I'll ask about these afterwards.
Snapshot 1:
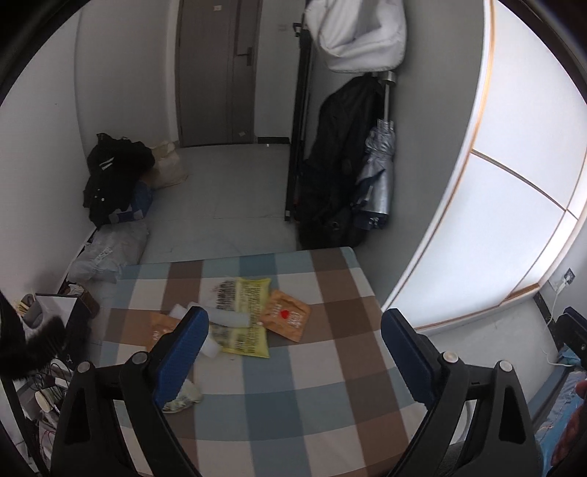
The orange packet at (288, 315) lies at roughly 12 in from the camera.
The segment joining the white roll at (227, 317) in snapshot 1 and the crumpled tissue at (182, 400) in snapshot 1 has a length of 5 in.
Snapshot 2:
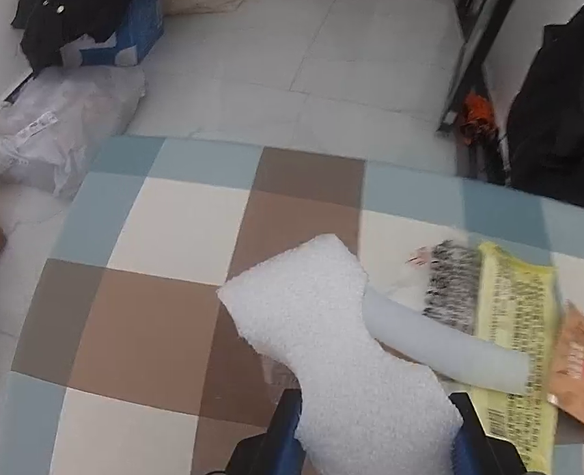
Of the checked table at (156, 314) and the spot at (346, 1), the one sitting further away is the spot at (346, 1).
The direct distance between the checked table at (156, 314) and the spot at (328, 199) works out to 4 in.
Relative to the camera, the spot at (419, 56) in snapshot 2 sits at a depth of 50 in.
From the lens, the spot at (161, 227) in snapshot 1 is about 43 in away.
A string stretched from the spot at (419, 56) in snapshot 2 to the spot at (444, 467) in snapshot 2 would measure 56 in.
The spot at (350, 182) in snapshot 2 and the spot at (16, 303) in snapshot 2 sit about 26 in from each other.
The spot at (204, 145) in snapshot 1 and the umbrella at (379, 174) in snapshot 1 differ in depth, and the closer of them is the umbrella at (379, 174) in snapshot 1.
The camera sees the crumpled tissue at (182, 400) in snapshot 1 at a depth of 8 in.
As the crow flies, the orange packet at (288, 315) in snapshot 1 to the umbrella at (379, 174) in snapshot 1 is 12 in.
